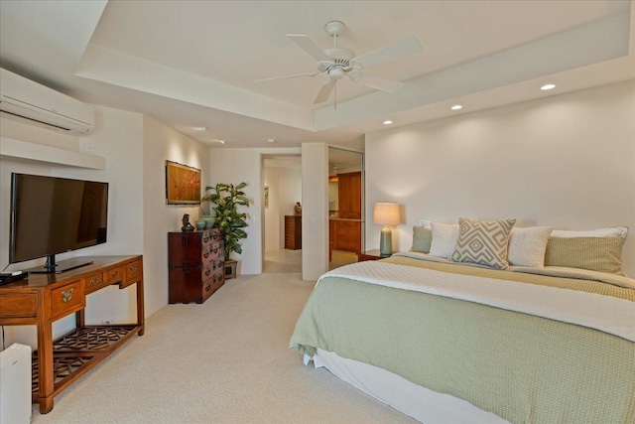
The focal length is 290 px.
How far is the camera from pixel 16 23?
5.73ft

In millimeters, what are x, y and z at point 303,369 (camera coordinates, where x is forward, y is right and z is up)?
(2297, -113, -1235)

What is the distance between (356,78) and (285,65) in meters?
0.83

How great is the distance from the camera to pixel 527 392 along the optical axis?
1.30m

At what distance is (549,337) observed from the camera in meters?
1.32

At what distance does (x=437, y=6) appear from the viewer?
1.96m

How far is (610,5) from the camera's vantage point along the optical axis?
1989 mm

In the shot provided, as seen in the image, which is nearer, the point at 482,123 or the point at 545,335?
the point at 545,335

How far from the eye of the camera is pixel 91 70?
7.80 feet

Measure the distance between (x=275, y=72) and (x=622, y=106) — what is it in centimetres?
313

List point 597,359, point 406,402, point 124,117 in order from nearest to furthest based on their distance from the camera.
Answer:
point 597,359
point 406,402
point 124,117

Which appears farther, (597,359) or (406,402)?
(406,402)

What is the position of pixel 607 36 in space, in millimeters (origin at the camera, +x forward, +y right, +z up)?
(2176, 2153, 1303)

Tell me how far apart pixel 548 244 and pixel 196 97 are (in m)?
3.56

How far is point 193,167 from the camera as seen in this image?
4.71 m

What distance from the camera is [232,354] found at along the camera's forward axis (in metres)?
2.53

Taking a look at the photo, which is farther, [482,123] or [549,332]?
[482,123]

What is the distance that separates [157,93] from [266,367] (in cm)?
260

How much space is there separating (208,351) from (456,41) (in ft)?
11.1

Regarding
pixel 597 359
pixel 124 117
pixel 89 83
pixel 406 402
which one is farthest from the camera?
pixel 124 117

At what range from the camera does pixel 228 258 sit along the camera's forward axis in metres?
5.33

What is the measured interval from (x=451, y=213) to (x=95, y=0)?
11.9ft

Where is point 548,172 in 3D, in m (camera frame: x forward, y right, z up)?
(2.91, 2.29, 0.39)
